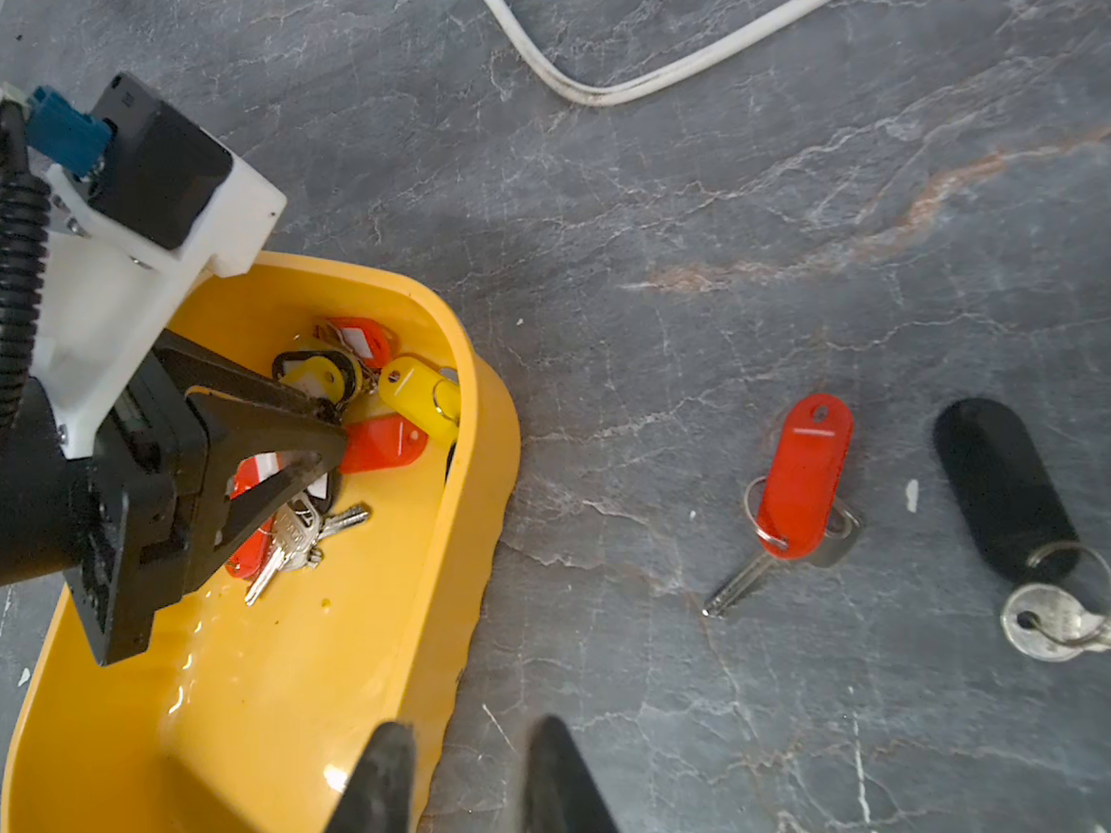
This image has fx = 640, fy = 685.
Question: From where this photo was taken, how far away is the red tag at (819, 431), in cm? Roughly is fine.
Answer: around 19 centimetres

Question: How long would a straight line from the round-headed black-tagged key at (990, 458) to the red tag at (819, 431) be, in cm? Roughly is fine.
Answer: around 4 centimetres

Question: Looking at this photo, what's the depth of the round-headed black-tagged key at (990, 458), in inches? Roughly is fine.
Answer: around 7 inches

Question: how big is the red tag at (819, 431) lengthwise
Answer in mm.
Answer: around 49 millimetres

